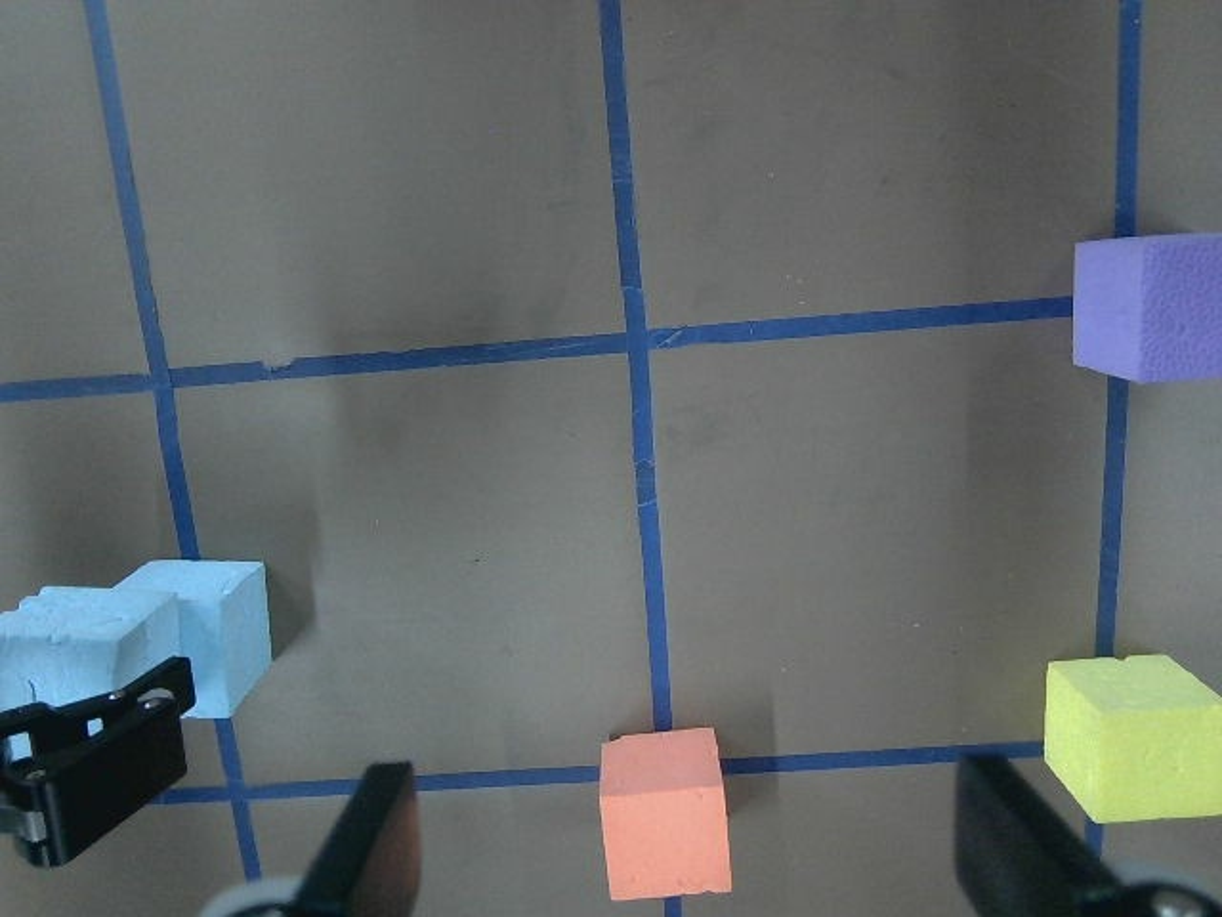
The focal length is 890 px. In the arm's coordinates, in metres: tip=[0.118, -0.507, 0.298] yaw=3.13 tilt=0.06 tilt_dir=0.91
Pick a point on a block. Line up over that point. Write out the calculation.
Block: at (659, 782)
Where the gripper would land: (659, 480)
Offset right in the image ≈ -0.003 m
Offset up in the image ≈ -0.144 m
Image right, in the arm's axes = (cos(yaw), sin(yaw)) = (cos(3.13), sin(3.13)) = (-1.000, 0.012)
Image up, in the arm's axes = (-sin(yaw), cos(yaw)) = (-0.012, -1.000)
Move = offset right × image right + offset up × image up = -0.003 × (-1.000, 0.012) + (-0.144) × (-0.012, -1.000) = (0.005, 0.144) m
Goal = tip + move = (0.118, -0.507) + (0.005, 0.144) = (0.123, -0.363) m
Distance to move = √(0.005² + 0.144²) = 0.144 m
Lined up already (within 0.02 m)? 0.144 ≥ 0.02, so no
